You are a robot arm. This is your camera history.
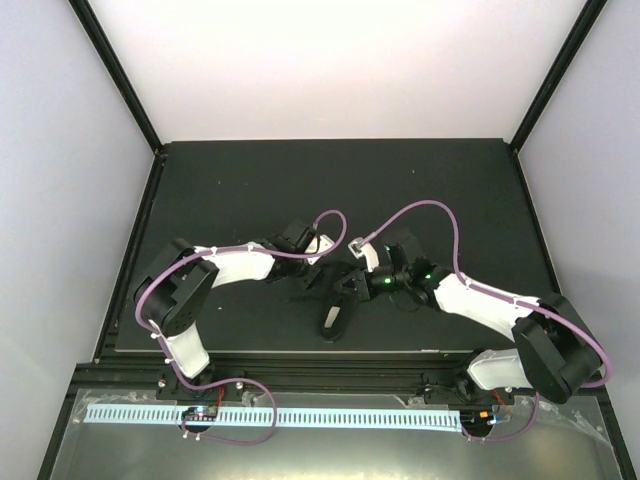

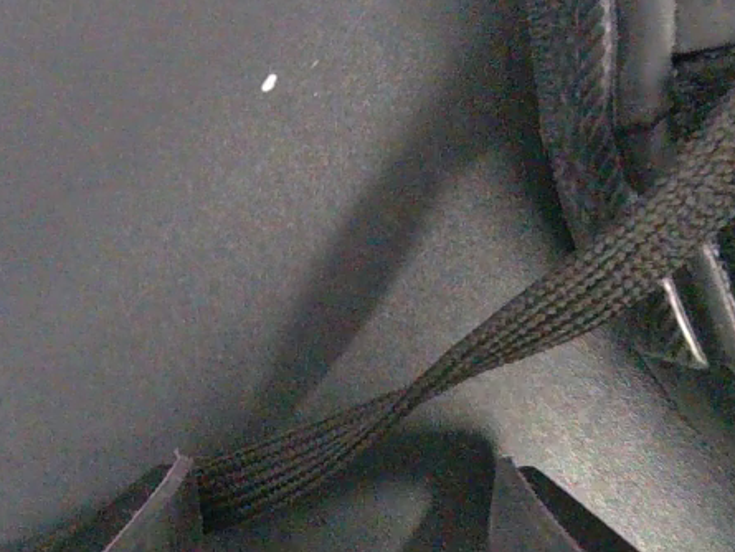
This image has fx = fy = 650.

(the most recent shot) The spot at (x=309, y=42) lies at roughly 10 centimeters from the camera.
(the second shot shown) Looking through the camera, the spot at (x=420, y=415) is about 10 centimeters away.
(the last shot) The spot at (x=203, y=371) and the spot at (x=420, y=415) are 3 centimeters apart.
